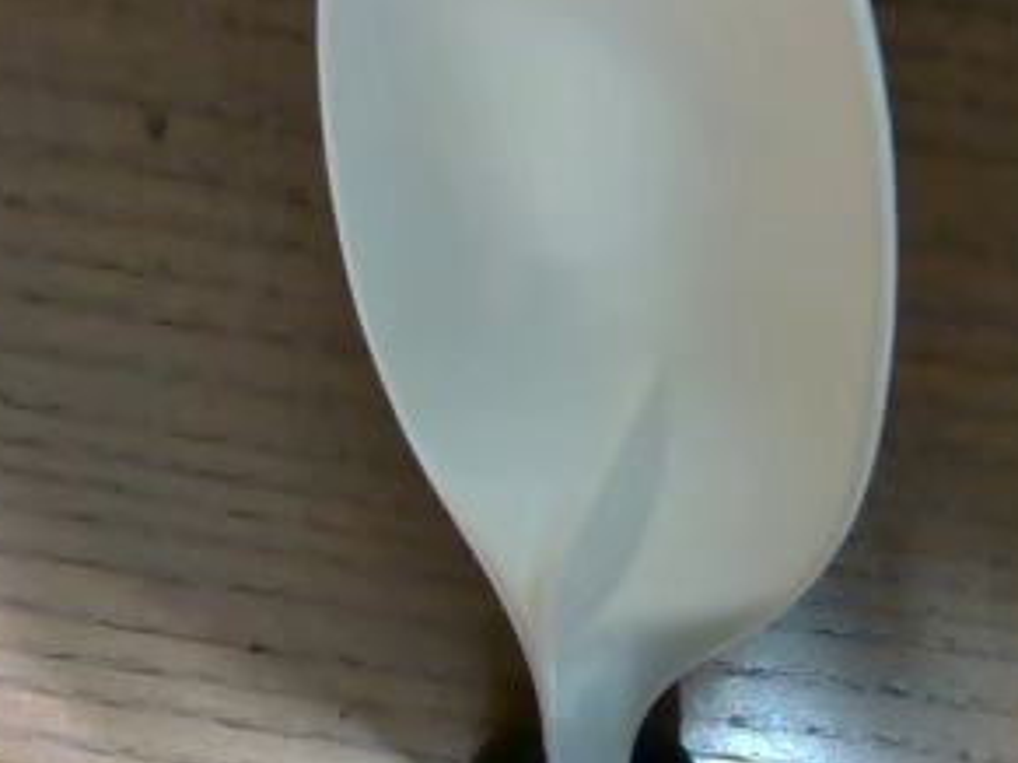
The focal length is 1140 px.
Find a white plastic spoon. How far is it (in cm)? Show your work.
Position in the image: (606, 222)
Edge pixels: (392, 405), (889, 350)
Size in pixels = sqrt((889 - 392)^2 + (405 - 350)^2) = 500 px
True size: about 3.5 cm
Distance = focal length * true size / size in pixels = 1140 * 3.5 / 500 = 8.0 cm
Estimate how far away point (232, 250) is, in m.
0.080
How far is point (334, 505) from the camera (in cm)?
8.8
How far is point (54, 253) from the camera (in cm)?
8.0
